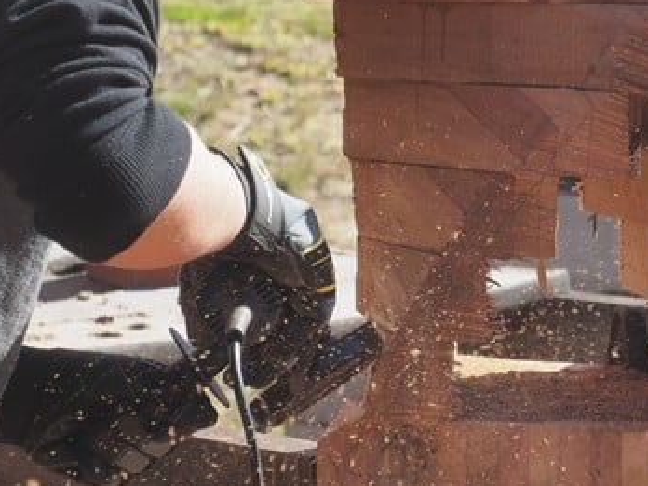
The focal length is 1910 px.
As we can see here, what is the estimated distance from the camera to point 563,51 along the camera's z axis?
2037 millimetres

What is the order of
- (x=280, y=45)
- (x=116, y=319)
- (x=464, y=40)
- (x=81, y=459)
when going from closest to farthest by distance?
(x=464, y=40)
(x=81, y=459)
(x=116, y=319)
(x=280, y=45)

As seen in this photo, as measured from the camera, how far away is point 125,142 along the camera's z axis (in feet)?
5.80

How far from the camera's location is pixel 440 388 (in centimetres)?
219

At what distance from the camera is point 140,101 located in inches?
69.7

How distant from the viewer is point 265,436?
2505 millimetres

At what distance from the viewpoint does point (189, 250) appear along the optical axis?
197 cm

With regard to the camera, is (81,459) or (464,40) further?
(81,459)

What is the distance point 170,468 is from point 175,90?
6366 mm

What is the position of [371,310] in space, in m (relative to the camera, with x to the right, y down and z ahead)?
(0.06, 0.08, 2.25)

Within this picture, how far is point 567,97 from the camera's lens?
2.04 metres

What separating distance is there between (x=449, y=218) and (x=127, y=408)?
0.54 meters

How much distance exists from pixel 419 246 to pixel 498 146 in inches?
6.3

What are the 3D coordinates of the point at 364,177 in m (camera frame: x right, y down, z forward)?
(0.05, -0.08, 2.23)

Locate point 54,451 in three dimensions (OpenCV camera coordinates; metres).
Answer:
(-0.35, 0.27, 2.47)

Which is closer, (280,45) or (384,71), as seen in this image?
(384,71)

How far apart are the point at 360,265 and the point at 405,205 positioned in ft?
0.40

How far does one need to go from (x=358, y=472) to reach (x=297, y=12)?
26.5ft

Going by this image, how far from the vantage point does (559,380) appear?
2414 millimetres

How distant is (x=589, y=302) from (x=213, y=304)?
56.7 inches

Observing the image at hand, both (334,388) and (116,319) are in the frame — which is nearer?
(334,388)

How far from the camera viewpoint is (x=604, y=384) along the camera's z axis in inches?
93.5

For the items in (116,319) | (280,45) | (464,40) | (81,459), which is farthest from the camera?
(280,45)
